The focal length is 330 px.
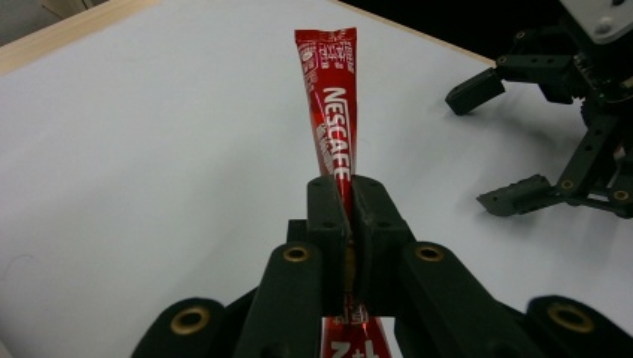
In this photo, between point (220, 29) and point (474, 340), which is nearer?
point (474, 340)

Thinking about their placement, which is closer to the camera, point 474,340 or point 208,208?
point 474,340

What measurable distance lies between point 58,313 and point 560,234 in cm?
30.5

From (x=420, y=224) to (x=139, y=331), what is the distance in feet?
0.577

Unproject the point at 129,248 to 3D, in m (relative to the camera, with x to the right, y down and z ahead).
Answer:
(-0.116, 0.043, 0.199)

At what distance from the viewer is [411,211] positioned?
0.217 meters

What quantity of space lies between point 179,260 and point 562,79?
10.49 inches

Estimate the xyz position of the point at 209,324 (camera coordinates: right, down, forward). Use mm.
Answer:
(-18, 24, 54)

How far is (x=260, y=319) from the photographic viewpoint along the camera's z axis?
0.173 ft

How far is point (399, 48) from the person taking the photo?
1.063ft

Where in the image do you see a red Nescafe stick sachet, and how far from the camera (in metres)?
(333, 105), 0.119 metres

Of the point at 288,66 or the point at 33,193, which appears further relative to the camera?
the point at 288,66

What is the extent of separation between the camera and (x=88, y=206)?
215 mm

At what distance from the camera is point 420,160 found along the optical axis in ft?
0.795

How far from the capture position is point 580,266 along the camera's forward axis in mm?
198

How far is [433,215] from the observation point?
21.6 cm

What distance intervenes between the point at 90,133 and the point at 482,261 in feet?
0.977

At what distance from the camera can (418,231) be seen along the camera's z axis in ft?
0.685
